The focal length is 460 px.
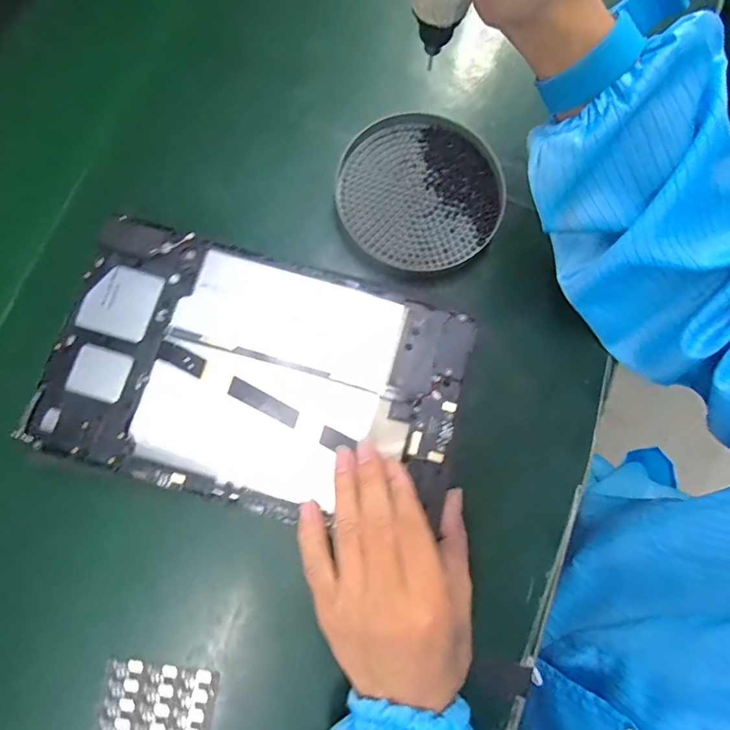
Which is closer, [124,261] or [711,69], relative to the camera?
[711,69]

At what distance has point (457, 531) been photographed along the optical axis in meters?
0.274

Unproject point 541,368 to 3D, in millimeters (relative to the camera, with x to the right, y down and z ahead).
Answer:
(121, 2, 318)

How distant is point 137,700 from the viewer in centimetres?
26.3

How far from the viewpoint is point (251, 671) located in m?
0.672

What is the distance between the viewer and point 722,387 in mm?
250

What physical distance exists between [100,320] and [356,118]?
0.223 meters

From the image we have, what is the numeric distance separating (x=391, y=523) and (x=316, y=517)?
0.043 metres

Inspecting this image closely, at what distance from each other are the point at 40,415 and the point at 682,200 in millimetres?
364

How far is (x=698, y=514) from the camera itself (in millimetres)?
250

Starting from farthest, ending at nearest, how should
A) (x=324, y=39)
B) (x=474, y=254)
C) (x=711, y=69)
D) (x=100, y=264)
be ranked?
(x=324, y=39) → (x=474, y=254) → (x=100, y=264) → (x=711, y=69)

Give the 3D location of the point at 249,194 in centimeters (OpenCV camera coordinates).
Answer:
(-8.2, -12.1, 32.8)

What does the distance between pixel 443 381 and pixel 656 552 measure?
0.158m

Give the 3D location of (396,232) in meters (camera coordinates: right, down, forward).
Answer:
(0.022, -0.091, 0.317)

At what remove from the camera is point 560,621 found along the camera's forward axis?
311 millimetres

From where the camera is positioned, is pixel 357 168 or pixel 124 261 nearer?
pixel 124 261

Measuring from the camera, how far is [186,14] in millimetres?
364

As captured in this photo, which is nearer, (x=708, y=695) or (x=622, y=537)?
(x=708, y=695)

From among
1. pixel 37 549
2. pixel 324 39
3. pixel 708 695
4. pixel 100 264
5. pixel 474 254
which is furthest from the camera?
pixel 37 549

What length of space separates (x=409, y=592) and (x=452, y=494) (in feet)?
0.241

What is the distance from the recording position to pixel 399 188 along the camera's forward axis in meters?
0.322

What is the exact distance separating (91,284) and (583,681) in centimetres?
37.1

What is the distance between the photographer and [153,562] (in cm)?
59.2
